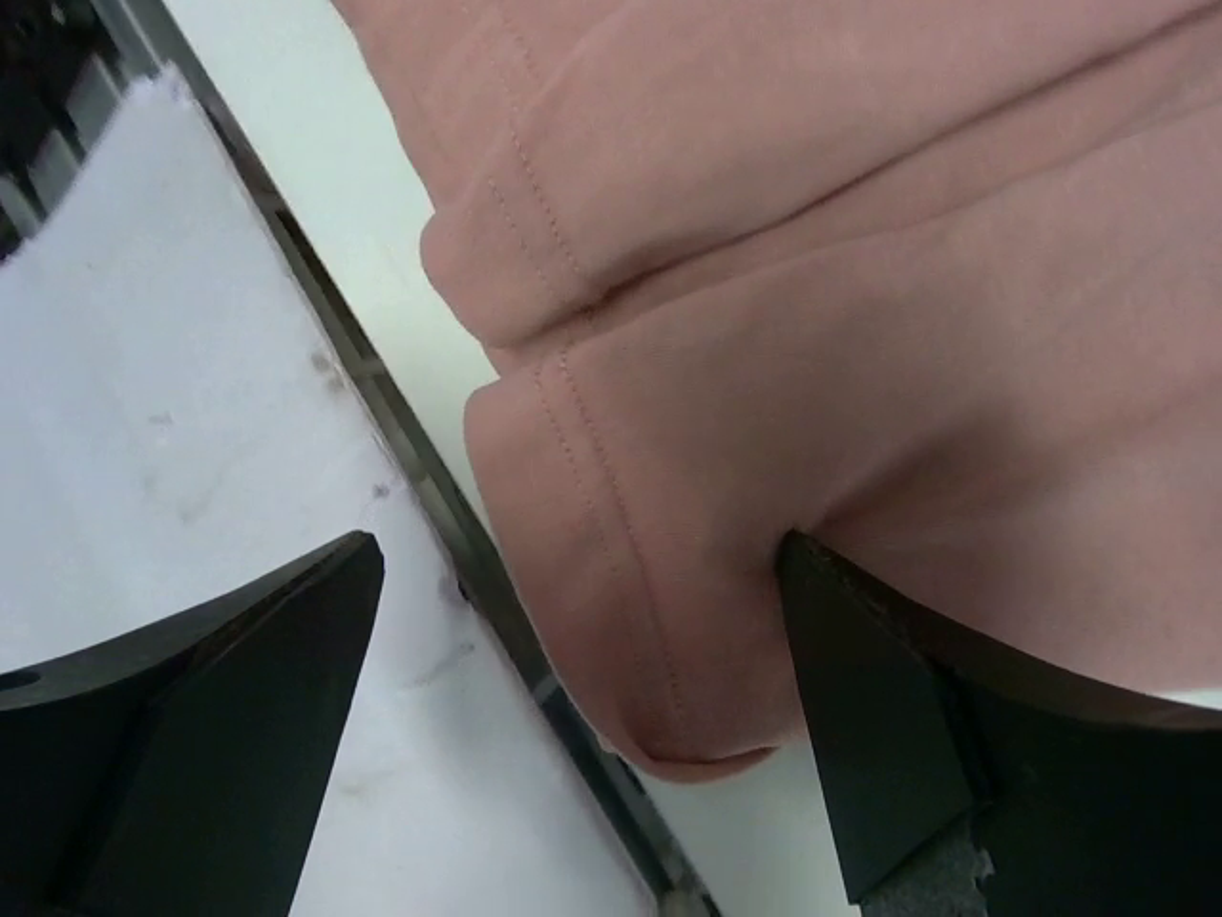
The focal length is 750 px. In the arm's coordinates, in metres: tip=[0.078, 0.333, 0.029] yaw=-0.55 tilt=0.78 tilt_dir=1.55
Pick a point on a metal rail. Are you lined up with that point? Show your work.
Metal rail: pixel (445, 495)
Where the gripper would land, going straight down: (584, 550)
Gap right in the image ≈ -0.050 m
Gap up in the image ≈ 0.000 m
Image right, in the arm's axes = (cos(yaw), sin(yaw)) = (cos(-0.55), sin(-0.55)) = (0.853, -0.523)
Image up, in the arm's axes = (-sin(yaw), cos(yaw)) = (0.523, 0.853)
Move = gap right × image right + gap up × image up = -0.050 × (0.853, -0.523) + 0.000 × (0.523, 0.853) = (-0.043, 0.026) m
Goal = tip + move = (0.078, 0.333) + (-0.043, 0.026) = (0.035, 0.359) m
Distance to move = √((-0.043)² + 0.026²) = 0.050 m
Lined up (within 0.02 m)? 0.050 ≥ 0.02, so no
